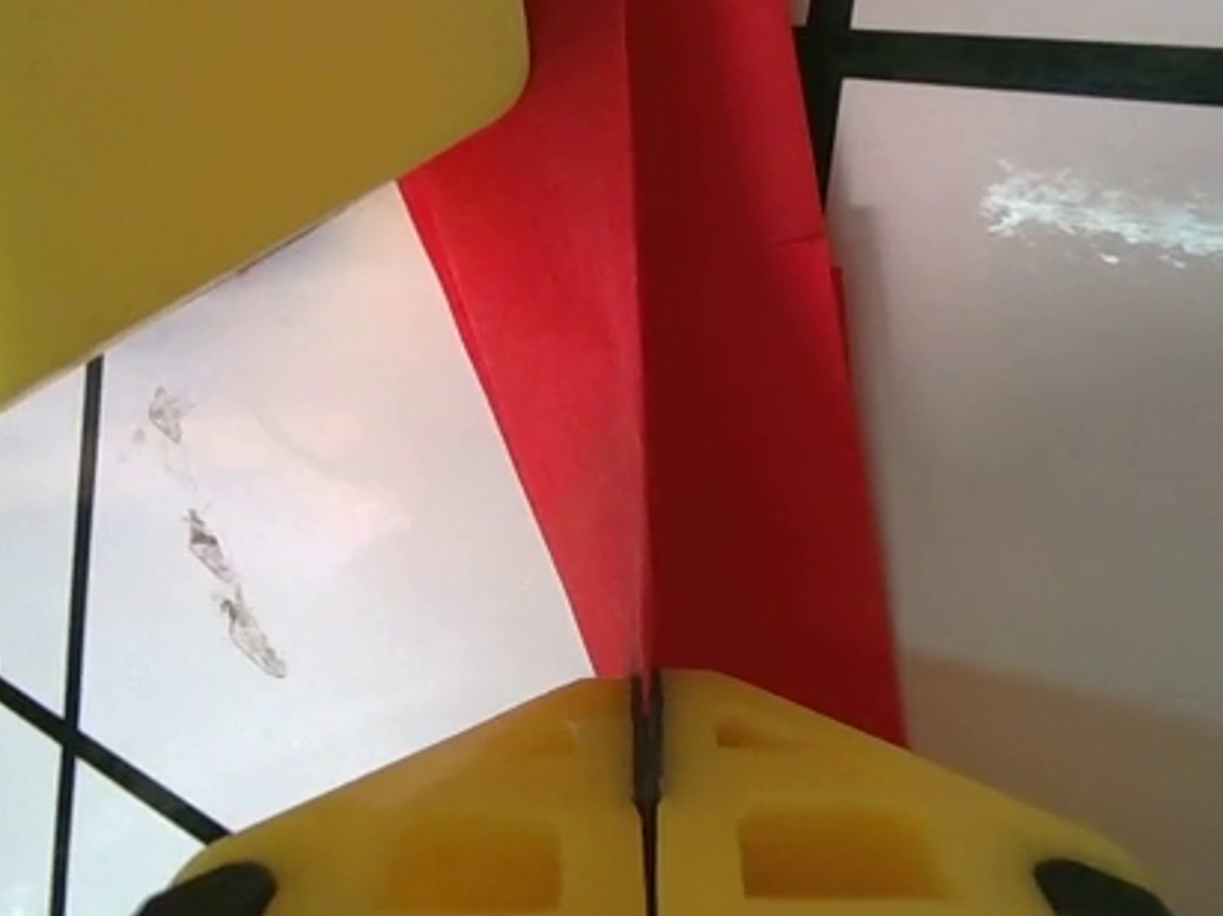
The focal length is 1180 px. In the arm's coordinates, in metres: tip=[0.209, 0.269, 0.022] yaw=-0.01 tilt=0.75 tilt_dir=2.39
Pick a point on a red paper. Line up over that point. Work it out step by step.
Red paper: at (629, 248)
Spot straight below the gripper: (730, 698)
Gap right in the picture ≈ -0.004 m
Gap up in the picture ≈ 0.039 m
Picture right, in the arm's axes = (cos(yaw), sin(yaw)) = (cos(-0.01), sin(-0.01)) = (1.000, -0.010)
Picture up, in the arm's axes = (-sin(yaw), cos(yaw)) = (0.010, 1.000)
Move = gap right * picture right + gap up * picture up = -0.004 * (1.000, -0.010) + 0.039 * (0.010, 1.000) = (-0.004, 0.039) m
Goal = tip + move = (0.209, 0.269) + (-0.004, 0.039) = (0.205, 0.308) m
Length of the move = sqrt((-0.004)^2 + 0.039^2) = 0.039 m
Lined up already (within 0.02 m)? 0.039 >= 0.02, so no
